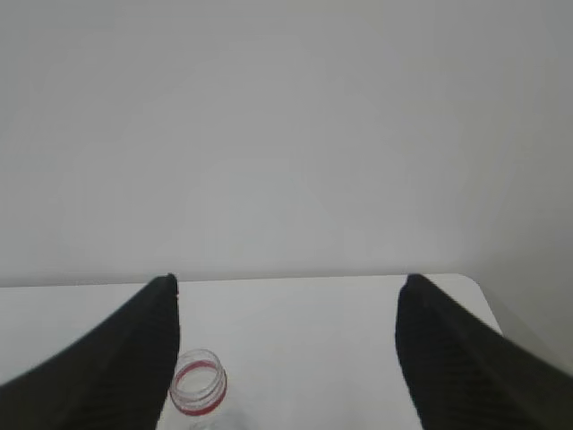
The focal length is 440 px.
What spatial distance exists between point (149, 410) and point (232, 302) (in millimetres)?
493

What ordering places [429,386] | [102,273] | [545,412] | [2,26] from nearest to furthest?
[545,412], [429,386], [2,26], [102,273]

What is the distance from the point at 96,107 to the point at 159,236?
0.189 metres

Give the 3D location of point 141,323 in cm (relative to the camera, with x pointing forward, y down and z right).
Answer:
(9.1, 2.6, -3.1)

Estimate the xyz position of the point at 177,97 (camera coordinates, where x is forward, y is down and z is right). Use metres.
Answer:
(0.472, -0.109, -0.119)

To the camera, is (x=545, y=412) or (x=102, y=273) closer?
(x=545, y=412)

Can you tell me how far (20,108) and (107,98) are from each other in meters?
0.099

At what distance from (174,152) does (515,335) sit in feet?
1.890

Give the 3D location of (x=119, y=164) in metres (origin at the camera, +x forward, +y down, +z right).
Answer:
(0.524, -0.041, -0.201)

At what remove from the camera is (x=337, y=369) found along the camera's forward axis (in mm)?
488

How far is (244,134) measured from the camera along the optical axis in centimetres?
49.9

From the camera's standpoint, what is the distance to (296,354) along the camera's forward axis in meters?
0.507

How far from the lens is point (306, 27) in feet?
1.423

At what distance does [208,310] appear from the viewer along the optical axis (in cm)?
56.8

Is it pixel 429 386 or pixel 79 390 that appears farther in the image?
pixel 429 386

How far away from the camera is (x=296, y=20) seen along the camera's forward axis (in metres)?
0.430

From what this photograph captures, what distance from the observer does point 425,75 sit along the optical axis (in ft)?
1.508

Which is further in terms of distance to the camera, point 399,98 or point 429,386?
point 399,98

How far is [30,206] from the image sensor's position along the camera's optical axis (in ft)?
1.840

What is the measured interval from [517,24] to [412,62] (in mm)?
103

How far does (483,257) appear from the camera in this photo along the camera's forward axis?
0.597 m

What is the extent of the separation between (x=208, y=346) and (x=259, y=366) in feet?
0.225

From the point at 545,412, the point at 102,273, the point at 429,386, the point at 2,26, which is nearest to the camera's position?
the point at 545,412
